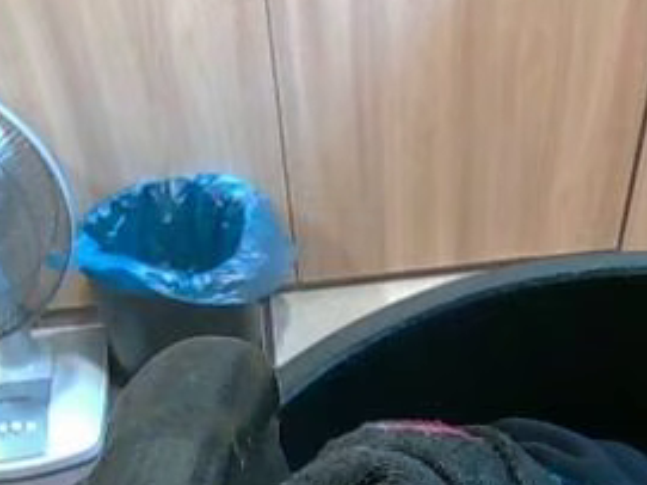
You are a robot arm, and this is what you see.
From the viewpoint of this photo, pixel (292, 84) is 118.1 cm away.
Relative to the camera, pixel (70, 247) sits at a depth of 107.9 cm.
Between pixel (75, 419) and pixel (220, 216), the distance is 30.6 cm.
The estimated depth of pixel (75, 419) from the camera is 116.9 cm.
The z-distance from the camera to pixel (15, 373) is 121.8 cm.
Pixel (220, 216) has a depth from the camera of 125.8 cm.
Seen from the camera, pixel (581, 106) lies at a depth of 123.4 cm.
